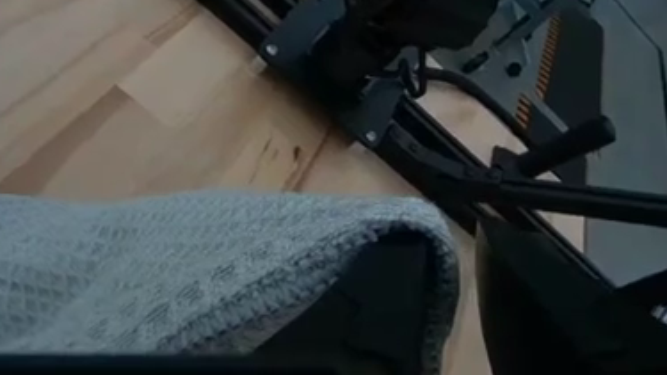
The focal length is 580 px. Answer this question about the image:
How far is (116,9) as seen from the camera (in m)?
0.424

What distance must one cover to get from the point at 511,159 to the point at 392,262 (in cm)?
55.5

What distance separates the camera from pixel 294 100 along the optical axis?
48.7 centimetres

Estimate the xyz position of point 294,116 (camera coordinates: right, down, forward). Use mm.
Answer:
(-31, -59, 478)

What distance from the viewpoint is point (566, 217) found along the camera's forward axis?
639 mm

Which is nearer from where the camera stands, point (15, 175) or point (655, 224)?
point (15, 175)

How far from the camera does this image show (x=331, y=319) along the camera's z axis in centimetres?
6.8

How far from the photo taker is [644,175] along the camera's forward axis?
3.139m

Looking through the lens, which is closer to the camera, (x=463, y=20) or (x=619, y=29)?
(x=463, y=20)

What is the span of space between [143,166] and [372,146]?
18.5 cm

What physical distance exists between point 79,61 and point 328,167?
0.636ft

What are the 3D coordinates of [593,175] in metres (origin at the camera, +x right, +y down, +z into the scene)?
(1.301, -0.059, 2.752)

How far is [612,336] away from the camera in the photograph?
0.060 m

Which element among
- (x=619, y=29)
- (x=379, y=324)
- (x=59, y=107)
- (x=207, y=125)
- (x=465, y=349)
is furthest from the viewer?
(x=619, y=29)

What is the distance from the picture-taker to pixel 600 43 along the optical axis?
3.715 metres

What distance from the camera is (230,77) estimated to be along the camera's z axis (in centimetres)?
45.7

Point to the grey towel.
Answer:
(393, 210)

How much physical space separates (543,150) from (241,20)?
0.326 meters
